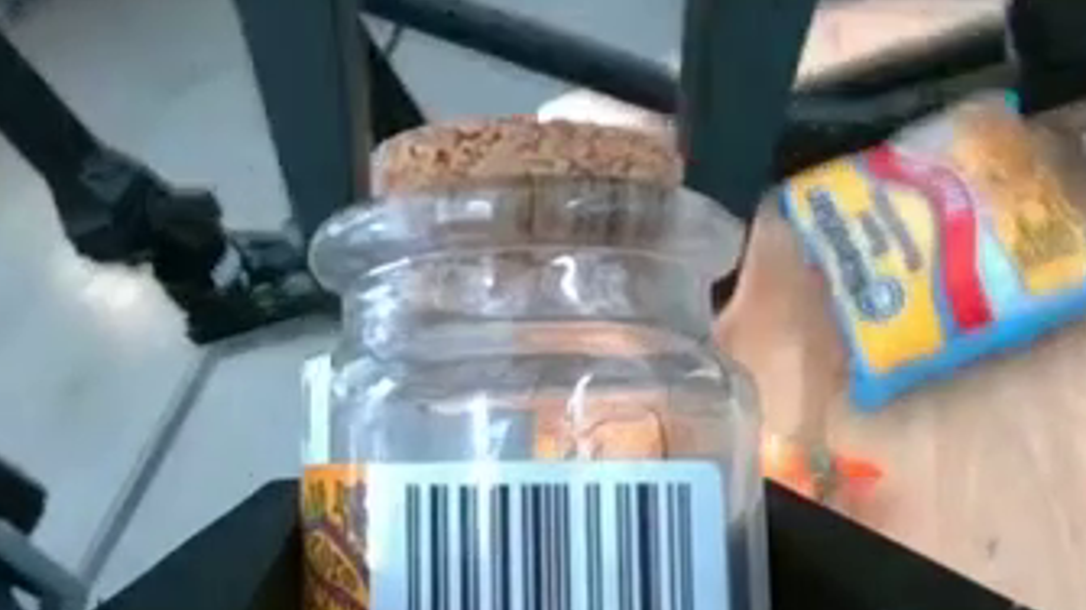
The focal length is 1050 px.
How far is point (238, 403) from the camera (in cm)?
250.3
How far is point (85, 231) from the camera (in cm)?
78.7
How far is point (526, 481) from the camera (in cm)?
7.9
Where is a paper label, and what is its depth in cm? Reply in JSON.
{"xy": [546, 585], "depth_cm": 7.8}
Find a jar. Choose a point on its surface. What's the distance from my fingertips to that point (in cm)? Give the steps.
Where the fingertips would meet: pixel (515, 519), depth ~ 10.9 cm
Jar: pixel (543, 368), depth ~ 8.2 cm
Ahead = object depth - fingertip depth = 8.2 - 10.9 = -2.7 cm
Right of the fingertips ~ -0.1 cm
Down from the fingertips ~ -1.6 cm
Total distance = sqrt(ahead**2 + right**2 + down**2) = sqrt((-2.7)**2 + (-0.1)**2 + (-1.6)**2) = 3.1 cm
